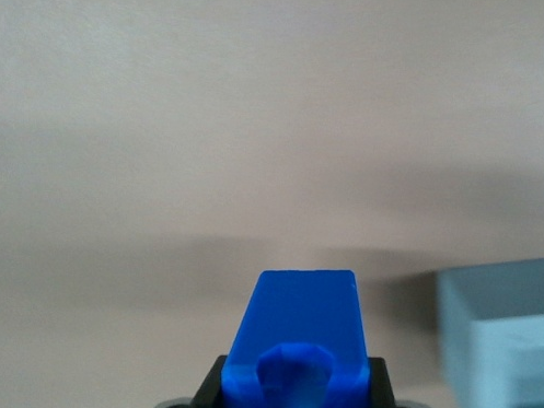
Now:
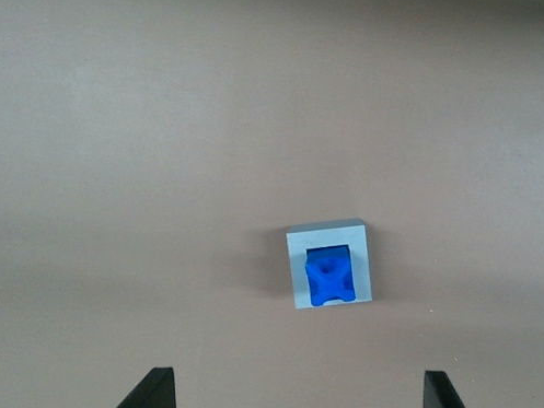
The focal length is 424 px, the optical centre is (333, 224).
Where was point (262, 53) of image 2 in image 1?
out of view
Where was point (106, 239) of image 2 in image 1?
[89, 307]
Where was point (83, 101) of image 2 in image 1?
[7, 47]
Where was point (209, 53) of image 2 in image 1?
out of view
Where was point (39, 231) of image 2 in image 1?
out of view
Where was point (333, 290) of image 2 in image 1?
out of view
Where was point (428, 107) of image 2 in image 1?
out of view
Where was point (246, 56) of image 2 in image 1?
out of view
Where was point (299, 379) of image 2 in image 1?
out of view
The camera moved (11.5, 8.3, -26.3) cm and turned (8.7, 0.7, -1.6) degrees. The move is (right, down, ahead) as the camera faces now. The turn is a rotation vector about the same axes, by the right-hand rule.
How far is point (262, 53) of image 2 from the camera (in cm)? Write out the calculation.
Match in image 1: out of view, so can't triangulate
Depth ~ 53.9 cm
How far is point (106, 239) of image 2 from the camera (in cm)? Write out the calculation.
Match in image 1: (89, 307)
Lens distortion: small
Corrected for the turn = (89, 307) rotated by (-8.7, -0.7, 1.6) degrees = (68, 370)
Parallax in y = 370 - 239 = 131 px
Pixels from centre = 370 - 224 = 146 px
Depth = (focal length * move down - pixels from centre * move ahead) / parallax = (424 * 8.3 - 146 * (-26.3)) / 131 = (3519.2 - (-3839.8)) / 131 = 7359 / 131 = 56.2 cm
